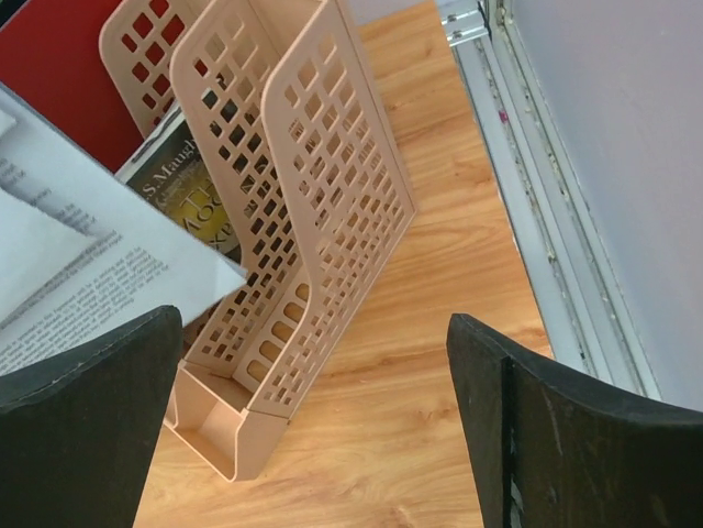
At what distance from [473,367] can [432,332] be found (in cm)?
34.0

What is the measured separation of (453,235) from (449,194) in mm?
49

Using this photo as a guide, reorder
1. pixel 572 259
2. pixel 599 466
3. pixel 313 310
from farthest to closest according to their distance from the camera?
1. pixel 572 259
2. pixel 313 310
3. pixel 599 466

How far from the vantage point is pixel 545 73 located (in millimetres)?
528

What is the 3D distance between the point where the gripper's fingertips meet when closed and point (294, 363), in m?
0.282

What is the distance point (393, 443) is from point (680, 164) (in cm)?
30.7

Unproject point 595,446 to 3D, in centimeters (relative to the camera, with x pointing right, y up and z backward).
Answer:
(3.3, -2.4, -6.4)

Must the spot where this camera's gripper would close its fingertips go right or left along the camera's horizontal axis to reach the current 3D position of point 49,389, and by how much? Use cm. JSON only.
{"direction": "left", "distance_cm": 4.1}

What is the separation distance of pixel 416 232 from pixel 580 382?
1.347ft

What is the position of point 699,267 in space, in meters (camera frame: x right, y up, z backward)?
(0.221, -0.002, -0.306)

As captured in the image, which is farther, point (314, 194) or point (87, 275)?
point (314, 194)

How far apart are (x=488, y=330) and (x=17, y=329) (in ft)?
0.836

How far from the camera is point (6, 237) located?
209mm

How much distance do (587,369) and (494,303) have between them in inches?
3.79

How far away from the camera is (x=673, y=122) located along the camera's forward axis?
0.292m

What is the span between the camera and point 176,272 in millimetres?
273

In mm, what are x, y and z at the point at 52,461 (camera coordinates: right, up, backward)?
(-53, -35, -81)

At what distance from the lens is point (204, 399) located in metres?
0.463

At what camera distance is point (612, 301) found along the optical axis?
0.461 m

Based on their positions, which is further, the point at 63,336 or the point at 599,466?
the point at 63,336

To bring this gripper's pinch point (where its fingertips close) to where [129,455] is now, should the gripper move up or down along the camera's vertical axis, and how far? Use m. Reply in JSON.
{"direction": "down", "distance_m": 0.029}

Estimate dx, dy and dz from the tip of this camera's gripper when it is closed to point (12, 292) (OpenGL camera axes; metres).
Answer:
(-0.159, 0.003, -0.081)

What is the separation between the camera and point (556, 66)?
489mm

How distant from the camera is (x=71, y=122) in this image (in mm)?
346

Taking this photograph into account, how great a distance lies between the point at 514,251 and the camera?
0.459 m

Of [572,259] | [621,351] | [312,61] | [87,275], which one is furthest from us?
[572,259]

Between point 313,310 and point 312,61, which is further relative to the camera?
point 313,310
